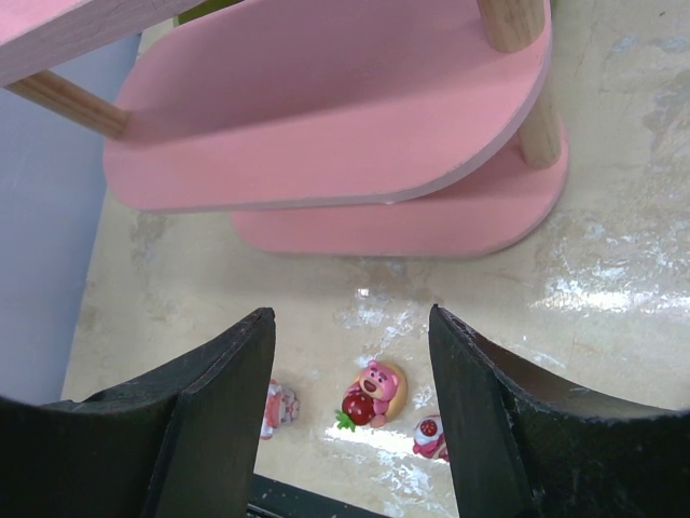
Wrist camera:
Which direction and how far sideways to align the fingertips with the toy seen at x=377, y=394 (m)? Answer in JSON. Count right as positive.

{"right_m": 0.024}

Measure the gap from the fingertips to the strawberry seen at x=358, y=405. I need it in m. Answer in JSON.

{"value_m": 0.255}

How far are you from the wooden post seen at x=44, y=89? Measure from the fingertips. I need it in m. Answer in JSON.

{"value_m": 0.353}

